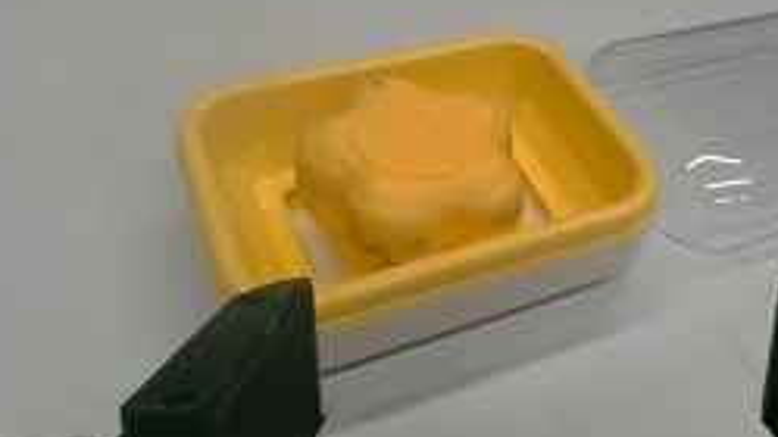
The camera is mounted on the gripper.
The breadth of the flower-shaped yellow soap is about 6.1cm.
